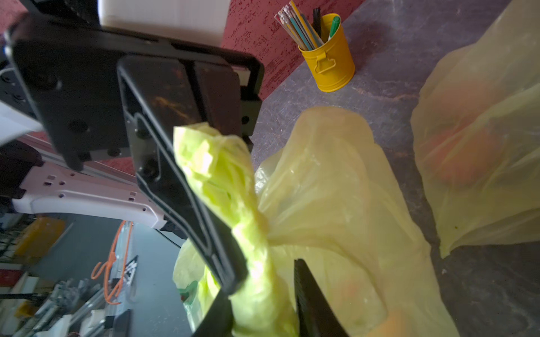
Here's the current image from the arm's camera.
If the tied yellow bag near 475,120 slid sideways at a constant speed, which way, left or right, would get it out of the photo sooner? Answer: Right.
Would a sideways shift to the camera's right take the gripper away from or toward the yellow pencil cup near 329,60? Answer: Toward.
